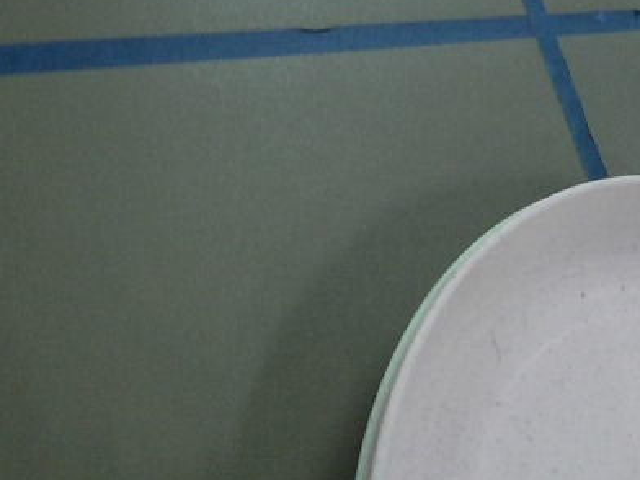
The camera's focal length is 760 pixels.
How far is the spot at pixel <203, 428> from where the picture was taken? 8.2 inches
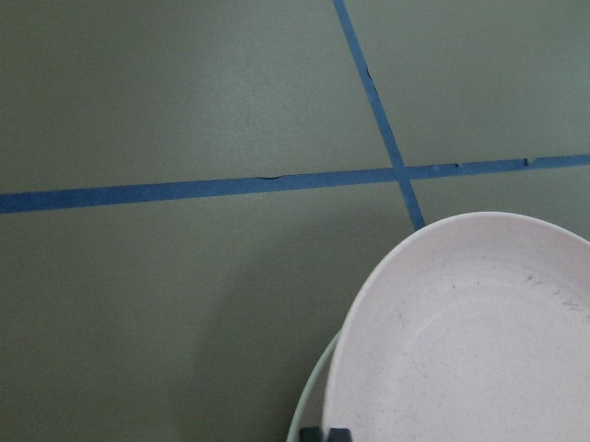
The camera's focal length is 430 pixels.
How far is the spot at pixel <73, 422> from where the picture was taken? 7.0 inches
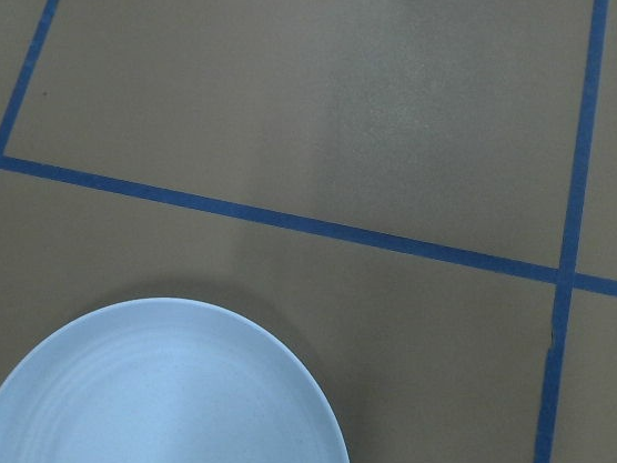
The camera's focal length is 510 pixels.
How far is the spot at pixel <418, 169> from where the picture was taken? 13.8 inches
